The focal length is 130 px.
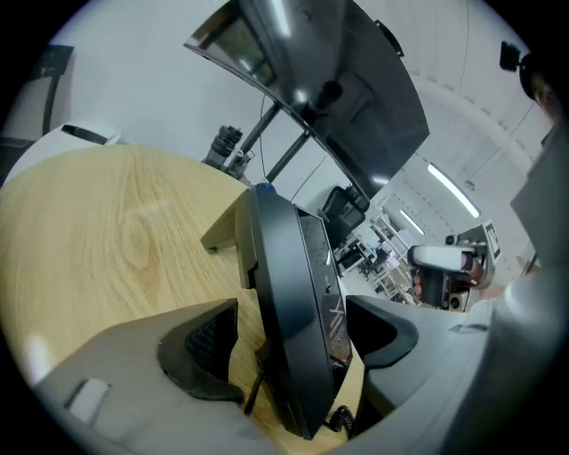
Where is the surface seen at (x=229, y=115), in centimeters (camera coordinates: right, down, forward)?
(-32.8, -65.9, 60.9)

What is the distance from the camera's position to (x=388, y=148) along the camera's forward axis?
1.834 ft

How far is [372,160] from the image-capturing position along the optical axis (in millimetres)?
601

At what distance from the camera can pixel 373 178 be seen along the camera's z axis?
0.670 m

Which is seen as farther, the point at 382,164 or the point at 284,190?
the point at 284,190

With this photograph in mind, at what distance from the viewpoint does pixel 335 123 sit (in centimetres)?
47.6

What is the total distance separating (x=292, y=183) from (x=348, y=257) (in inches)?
61.77

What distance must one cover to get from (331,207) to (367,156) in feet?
2.263

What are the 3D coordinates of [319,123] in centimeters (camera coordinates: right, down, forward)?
(14.1, -44.3, 47.6)

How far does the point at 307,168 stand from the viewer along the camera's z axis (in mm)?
1297

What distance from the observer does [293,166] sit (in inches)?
48.27

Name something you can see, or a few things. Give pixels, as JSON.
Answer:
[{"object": "telephone", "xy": [298, 293]}]

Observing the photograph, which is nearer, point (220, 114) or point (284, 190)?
point (220, 114)

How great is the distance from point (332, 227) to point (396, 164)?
2.661 feet

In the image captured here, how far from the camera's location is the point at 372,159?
1.963ft

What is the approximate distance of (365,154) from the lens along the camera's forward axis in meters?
0.579

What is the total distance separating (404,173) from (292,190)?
11.721ft

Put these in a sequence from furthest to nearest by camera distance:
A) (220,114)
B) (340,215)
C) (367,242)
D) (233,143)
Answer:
(367,242)
(340,215)
(220,114)
(233,143)
